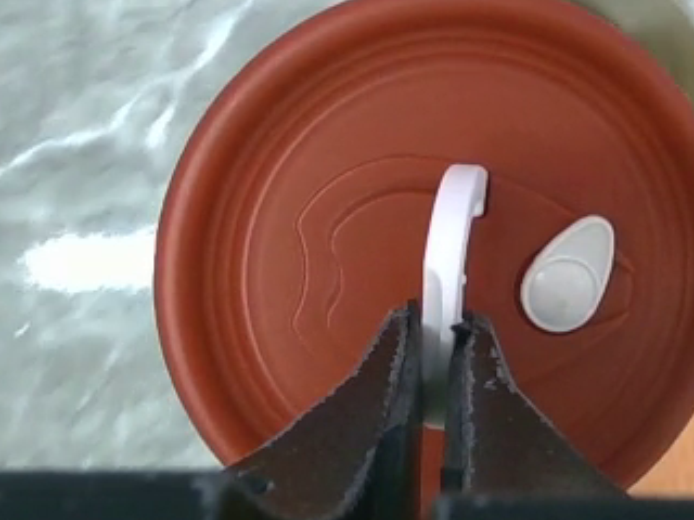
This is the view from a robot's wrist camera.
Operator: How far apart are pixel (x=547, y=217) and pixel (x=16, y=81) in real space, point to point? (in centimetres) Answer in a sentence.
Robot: The segment joining pixel (x=547, y=217) and pixel (x=16, y=81) has a length of 26.8 cm.
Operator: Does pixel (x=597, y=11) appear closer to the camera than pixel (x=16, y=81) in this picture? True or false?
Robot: True.
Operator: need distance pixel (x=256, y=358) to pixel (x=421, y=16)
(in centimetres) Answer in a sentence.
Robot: The real-world distance between pixel (x=256, y=358) and pixel (x=421, y=16) is approximately 7.0 cm.
